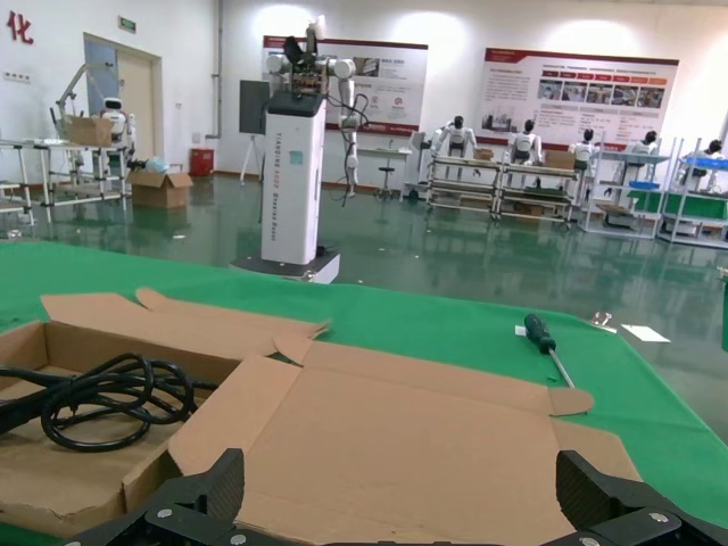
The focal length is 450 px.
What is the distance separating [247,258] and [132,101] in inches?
182.91

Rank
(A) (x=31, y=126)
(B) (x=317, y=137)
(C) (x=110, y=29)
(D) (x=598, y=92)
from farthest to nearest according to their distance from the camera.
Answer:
(D) (x=598, y=92), (C) (x=110, y=29), (A) (x=31, y=126), (B) (x=317, y=137)

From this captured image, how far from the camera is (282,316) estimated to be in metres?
0.673

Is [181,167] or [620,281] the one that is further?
[181,167]

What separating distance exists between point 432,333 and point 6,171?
5241mm

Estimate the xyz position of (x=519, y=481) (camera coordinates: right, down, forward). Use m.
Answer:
(0.108, 0.146, 0.314)

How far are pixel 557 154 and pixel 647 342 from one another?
396.6 centimetres

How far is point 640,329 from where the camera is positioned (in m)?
2.977

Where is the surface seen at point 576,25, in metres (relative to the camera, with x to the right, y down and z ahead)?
(2.843, -3.394, 5.977)

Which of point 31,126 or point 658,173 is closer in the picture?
point 31,126

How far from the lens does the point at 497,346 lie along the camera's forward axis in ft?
2.100

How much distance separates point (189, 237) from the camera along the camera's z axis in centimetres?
411.0

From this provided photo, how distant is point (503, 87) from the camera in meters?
6.280

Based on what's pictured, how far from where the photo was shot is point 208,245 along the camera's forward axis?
393.4cm

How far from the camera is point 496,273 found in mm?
3860

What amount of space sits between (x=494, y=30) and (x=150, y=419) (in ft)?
23.095

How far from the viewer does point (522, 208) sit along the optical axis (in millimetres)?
6253

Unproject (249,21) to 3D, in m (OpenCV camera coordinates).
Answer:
(-1.739, -3.794, 6.578)

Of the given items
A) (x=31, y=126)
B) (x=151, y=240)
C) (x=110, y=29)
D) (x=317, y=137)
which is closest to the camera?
(x=317, y=137)

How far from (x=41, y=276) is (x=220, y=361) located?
19.78 inches

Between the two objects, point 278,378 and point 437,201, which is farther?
point 437,201

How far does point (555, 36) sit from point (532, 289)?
4381 millimetres

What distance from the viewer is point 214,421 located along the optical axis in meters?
0.324
